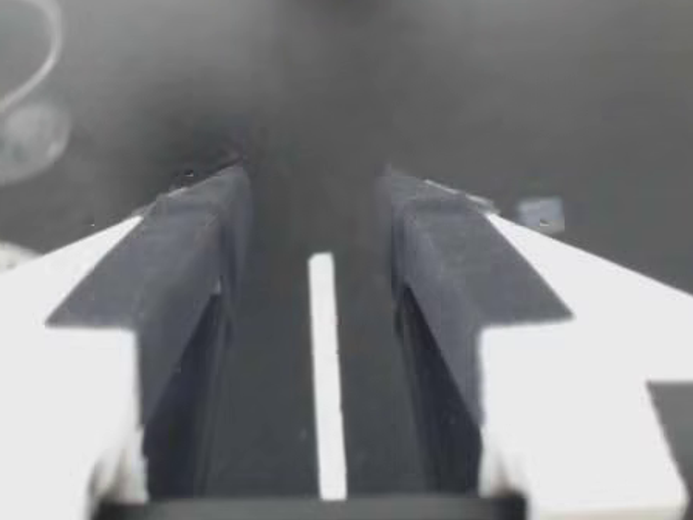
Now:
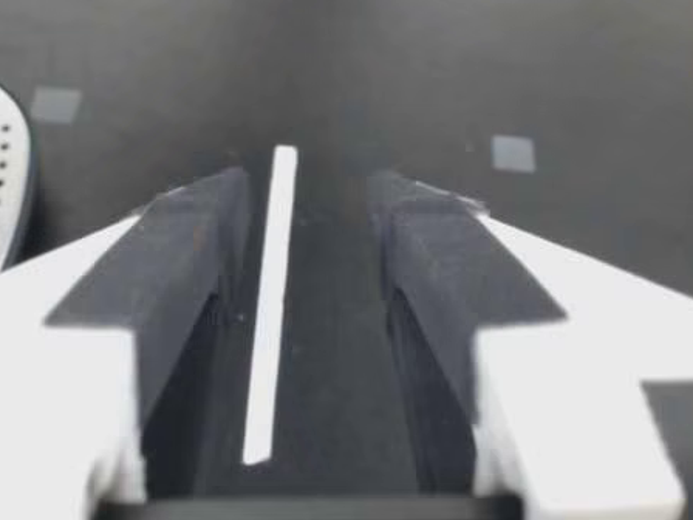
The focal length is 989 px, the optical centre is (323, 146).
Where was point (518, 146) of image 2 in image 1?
[546, 205]
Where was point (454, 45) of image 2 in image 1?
[463, 122]
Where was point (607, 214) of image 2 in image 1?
[642, 261]
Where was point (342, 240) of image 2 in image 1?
[385, 341]
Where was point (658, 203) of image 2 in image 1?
[692, 239]
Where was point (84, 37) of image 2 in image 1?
[115, 191]
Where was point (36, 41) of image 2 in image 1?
[72, 204]
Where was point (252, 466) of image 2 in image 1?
out of view
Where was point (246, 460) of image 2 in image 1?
out of view
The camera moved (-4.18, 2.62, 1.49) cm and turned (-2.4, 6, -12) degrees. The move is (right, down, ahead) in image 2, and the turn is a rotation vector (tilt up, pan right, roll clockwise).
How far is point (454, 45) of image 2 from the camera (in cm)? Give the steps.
Match in image 1: (463, 122)
Lens distortion: small
Without the rotation = (463, 122) rotated by (2.4, -6, 12) degrees = (366, 100)
Parallax in x = 366 − 454 = -88 px
Pixels from centre = 366 − 323 = 43 px
Depth = (focal length × move right − pixels from centre × move ahead) ÷ parallax = (989 × (-4.18) − 43 × 1.49) ÷ (-88) = (-4134.02 − 64.07) ÷ (-88) = -4198.09 ÷ (-88) = 47.7 cm
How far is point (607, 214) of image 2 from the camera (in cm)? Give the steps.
Match in image 1: (642, 261)
Lens distortion: small
Without the rotation = (642, 261) rotated by (2.4, -6, 12) degrees = (505, 268)
Parallax in x = 505 − 607 = -102 px
Pixels from centre = 505 − 323 = 182 px
Depth = (focal length × move right − pixels from centre × move ahead) ÷ parallax = (989 × (-4.18) − 182 × 1.49) ÷ (-102) = (-4134.02 − 271.18) ÷ (-102) = -4405.2 ÷ (-102) = 43.2 cm
